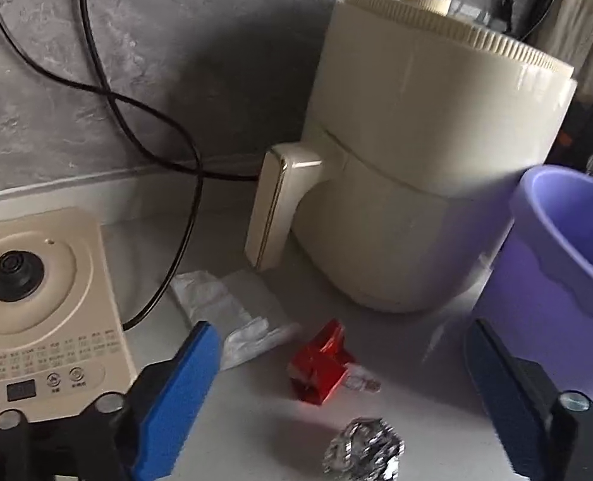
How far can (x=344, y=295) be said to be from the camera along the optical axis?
35.7cm

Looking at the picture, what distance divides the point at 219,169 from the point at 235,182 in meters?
0.024

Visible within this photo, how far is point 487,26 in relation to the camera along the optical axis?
0.464 metres

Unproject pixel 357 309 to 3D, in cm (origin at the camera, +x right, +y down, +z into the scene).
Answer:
(5.5, 6.3, 34.8)

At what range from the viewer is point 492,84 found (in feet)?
0.680

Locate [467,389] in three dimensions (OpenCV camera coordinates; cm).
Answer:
(14.2, 12.9, 29.0)

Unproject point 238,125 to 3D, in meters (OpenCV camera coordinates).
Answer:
(-0.064, -0.122, 0.402)

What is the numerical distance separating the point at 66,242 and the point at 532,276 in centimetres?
37.0

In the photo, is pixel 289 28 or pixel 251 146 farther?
pixel 251 146

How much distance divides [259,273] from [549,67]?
30.0 centimetres

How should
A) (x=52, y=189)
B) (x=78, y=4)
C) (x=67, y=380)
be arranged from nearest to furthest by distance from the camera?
(x=67, y=380)
(x=78, y=4)
(x=52, y=189)

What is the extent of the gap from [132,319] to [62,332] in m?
0.064

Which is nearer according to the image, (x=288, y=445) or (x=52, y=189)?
(x=288, y=445)

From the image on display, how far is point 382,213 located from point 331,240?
0.063 meters

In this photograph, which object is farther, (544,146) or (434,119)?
(544,146)

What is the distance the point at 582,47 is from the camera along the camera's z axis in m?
0.465

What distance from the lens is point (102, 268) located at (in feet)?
0.962

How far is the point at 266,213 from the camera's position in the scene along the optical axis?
30.3 centimetres

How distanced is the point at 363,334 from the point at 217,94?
0.878 ft

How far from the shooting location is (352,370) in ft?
0.957

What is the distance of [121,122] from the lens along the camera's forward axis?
32.3cm

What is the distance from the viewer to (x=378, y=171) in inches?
10.79

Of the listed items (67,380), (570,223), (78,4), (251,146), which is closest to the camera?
(67,380)
